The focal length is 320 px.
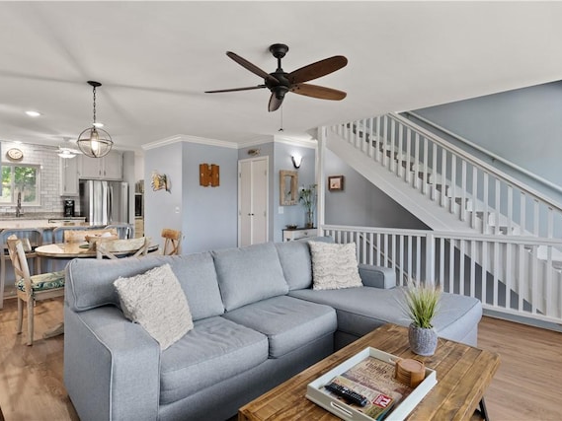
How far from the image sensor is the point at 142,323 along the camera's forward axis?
1.80m

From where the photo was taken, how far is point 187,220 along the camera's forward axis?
589 cm

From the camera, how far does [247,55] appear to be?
2635mm

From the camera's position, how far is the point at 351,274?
10.1 feet

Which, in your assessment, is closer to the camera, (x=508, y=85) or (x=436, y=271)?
(x=508, y=85)

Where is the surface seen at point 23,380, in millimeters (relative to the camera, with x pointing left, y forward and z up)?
(1818, 2354, -1200)

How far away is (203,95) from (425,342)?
3.20 m

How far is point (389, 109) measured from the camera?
413 centimetres

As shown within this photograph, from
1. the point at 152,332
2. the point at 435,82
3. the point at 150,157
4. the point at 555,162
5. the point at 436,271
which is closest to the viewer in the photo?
the point at 152,332

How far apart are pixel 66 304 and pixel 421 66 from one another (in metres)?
3.24

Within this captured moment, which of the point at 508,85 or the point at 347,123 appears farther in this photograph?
the point at 347,123

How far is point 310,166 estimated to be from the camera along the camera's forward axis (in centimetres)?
672

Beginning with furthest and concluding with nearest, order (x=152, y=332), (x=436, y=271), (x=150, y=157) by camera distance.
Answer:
1. (x=150, y=157)
2. (x=436, y=271)
3. (x=152, y=332)

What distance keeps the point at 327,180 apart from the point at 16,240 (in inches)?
195

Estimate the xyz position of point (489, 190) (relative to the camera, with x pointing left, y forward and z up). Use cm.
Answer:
(-289, 440, 27)

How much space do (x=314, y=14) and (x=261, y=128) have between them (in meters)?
3.26

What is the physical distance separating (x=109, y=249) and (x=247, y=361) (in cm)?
208

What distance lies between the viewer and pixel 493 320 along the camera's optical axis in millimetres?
3536

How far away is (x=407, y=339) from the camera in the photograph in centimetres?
182

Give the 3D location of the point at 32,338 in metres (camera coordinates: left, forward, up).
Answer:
(2.19, 2.94, -1.13)

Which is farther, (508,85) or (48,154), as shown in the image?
(48,154)

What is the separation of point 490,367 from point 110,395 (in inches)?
69.4

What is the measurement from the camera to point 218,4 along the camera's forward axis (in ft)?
6.45
